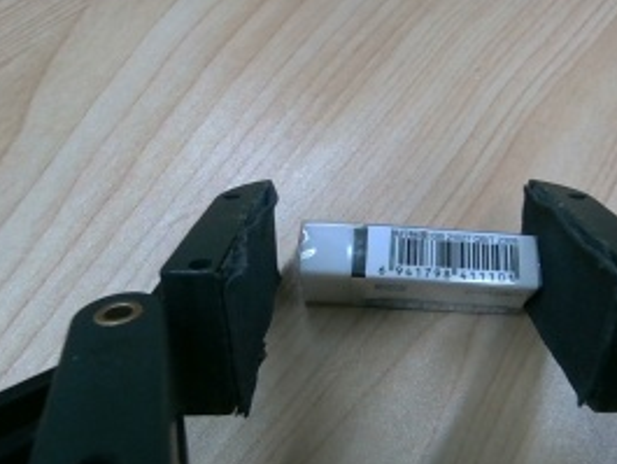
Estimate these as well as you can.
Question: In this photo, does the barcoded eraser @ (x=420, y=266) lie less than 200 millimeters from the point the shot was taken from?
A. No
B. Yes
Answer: B.

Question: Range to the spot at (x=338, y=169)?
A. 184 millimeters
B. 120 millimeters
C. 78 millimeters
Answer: B.

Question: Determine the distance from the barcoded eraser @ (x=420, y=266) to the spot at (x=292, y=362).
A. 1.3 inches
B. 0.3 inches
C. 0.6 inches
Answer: A.

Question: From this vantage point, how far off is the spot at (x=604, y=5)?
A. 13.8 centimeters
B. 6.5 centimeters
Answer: A.

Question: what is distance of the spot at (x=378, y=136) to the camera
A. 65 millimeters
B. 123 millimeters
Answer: B.

